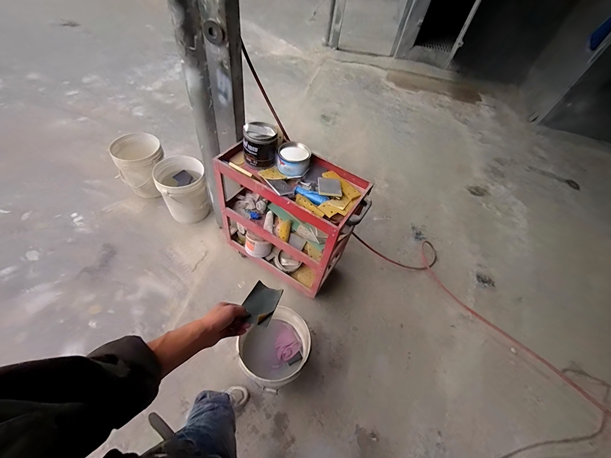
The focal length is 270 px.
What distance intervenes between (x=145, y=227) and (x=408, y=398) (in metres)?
1.861

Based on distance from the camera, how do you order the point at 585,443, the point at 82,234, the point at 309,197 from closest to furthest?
the point at 309,197 → the point at 585,443 → the point at 82,234

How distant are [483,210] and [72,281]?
9.200ft

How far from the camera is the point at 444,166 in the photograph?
8.036 ft

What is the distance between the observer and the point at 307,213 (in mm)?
1068

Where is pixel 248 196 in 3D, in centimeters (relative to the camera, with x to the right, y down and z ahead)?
(-32.0, -18.6, 151.9)

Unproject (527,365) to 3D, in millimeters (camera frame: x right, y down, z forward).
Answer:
(1200, 739, 1447)

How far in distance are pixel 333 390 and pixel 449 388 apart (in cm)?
61.0

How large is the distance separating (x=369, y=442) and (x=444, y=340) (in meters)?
0.669

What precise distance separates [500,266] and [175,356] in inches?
83.37

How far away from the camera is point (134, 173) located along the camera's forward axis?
1718 millimetres

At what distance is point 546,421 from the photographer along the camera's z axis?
4.305 feet

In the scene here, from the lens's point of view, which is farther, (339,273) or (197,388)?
(339,273)

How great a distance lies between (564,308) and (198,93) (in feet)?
7.508

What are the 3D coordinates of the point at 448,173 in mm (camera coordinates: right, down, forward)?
(1287, -501, 2399)

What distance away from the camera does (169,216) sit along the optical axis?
181.7cm

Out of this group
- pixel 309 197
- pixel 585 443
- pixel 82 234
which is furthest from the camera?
pixel 82 234

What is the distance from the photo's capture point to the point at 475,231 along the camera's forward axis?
2015 millimetres

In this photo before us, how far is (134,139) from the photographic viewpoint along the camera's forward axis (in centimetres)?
175.7

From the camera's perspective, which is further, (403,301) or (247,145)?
(403,301)

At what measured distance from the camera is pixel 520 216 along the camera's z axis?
2.148 meters

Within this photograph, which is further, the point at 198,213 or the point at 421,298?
the point at 198,213

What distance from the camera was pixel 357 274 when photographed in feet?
5.838
